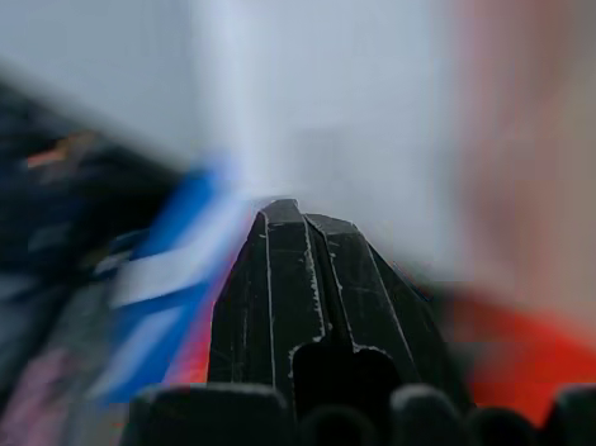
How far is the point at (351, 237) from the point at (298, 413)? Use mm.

Roughly 28 millimetres.

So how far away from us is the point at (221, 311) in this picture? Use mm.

Roughly 72 millimetres.

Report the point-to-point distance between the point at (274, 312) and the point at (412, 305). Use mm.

Roughly 21 millimetres.

